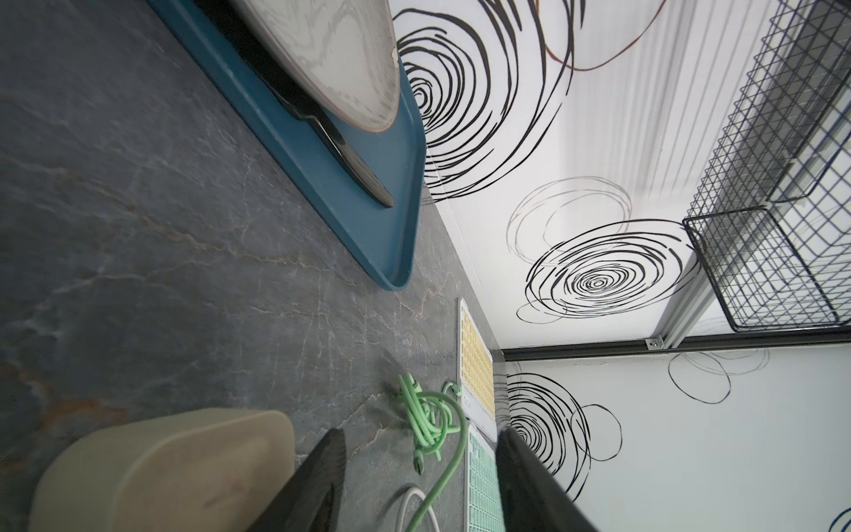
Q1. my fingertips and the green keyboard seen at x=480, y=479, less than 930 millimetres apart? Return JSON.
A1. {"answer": true}

